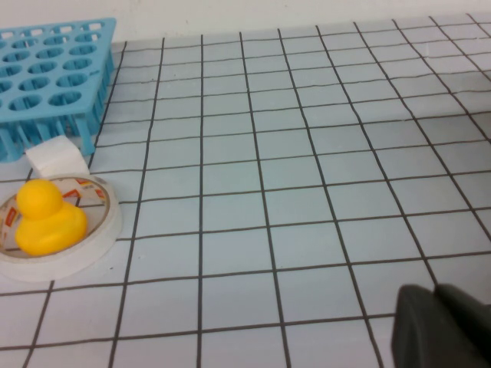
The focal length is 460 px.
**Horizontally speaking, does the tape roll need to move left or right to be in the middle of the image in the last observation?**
right

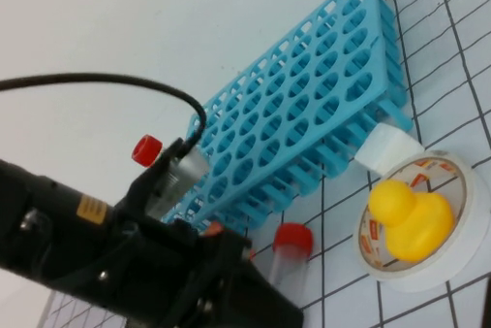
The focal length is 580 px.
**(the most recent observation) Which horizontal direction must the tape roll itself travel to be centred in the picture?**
left

